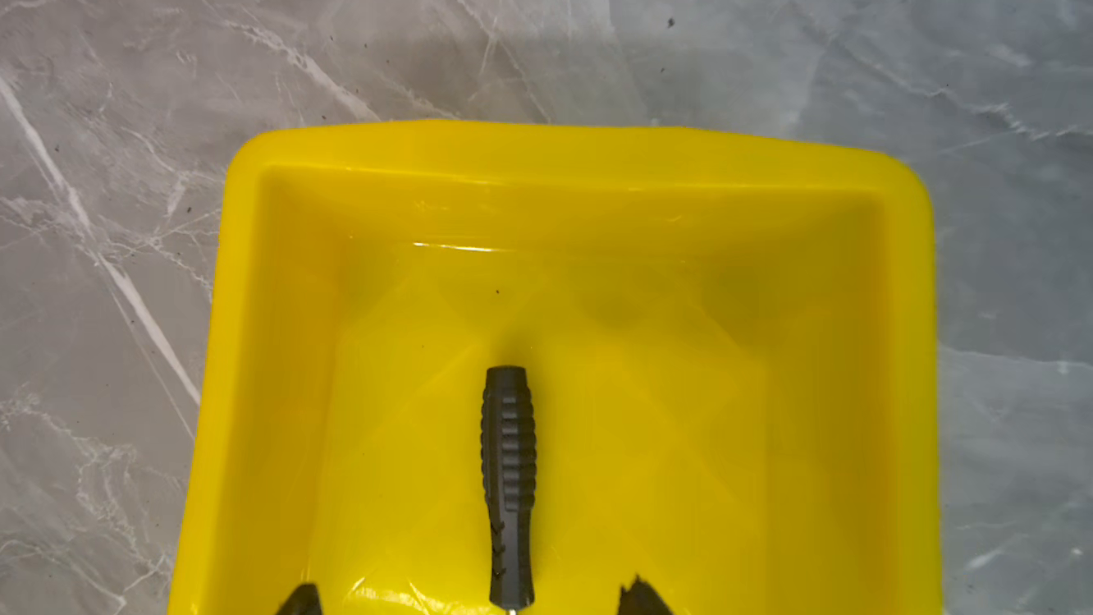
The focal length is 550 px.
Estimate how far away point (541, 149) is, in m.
0.146
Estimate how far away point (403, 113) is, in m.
0.231
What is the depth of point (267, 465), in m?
0.170
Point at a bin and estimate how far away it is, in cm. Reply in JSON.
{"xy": [555, 149], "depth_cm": 14.5}
